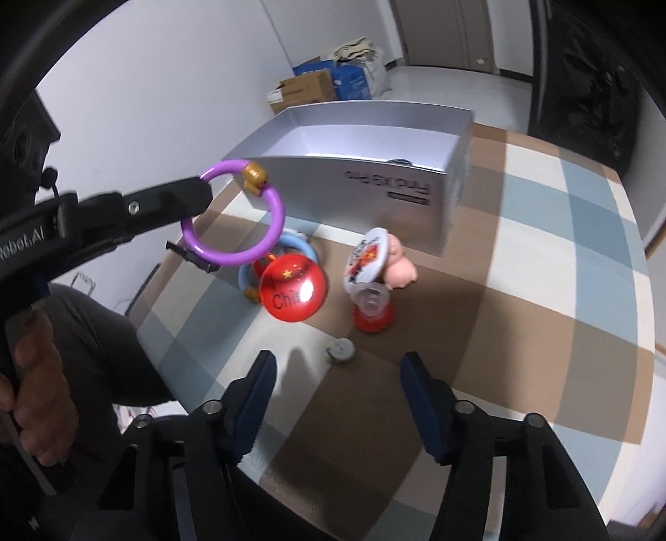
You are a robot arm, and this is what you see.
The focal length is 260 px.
Operator: Could a parallel gripper set to 0.8 inches close around the red badge located at [292, 288]?
Options: Yes | No
Robot: No
Operator: Work out whether the red badge located at [292, 288] or the grey box located at [322, 140] is the more distant one.
Options: the red badge | the grey box
Robot: the grey box
